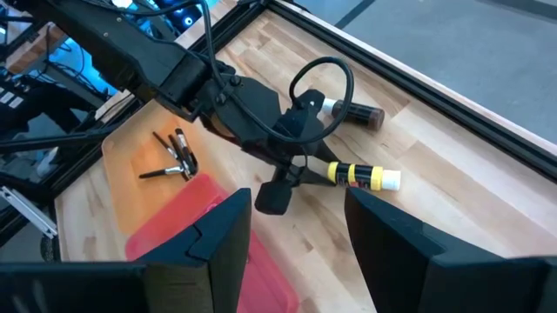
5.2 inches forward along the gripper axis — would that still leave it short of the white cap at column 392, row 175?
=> yes
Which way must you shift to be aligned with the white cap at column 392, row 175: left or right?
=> right
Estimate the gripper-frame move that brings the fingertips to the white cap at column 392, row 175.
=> 5.7 inches right; 4.1 inches down; 10.1 inches forward
